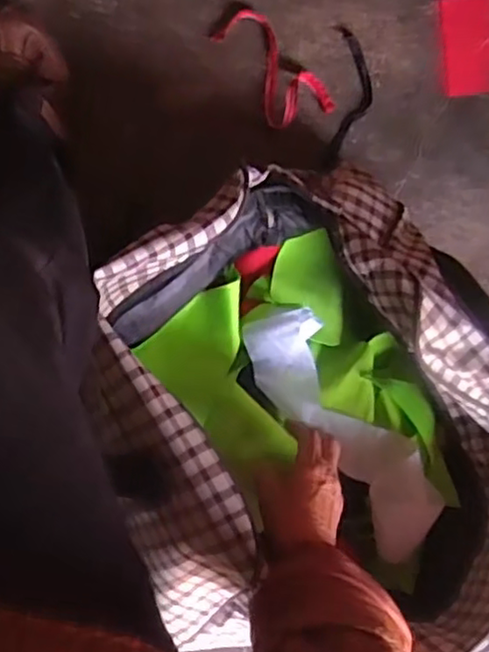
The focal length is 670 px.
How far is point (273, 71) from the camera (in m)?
0.677
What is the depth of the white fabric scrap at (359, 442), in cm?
63.5
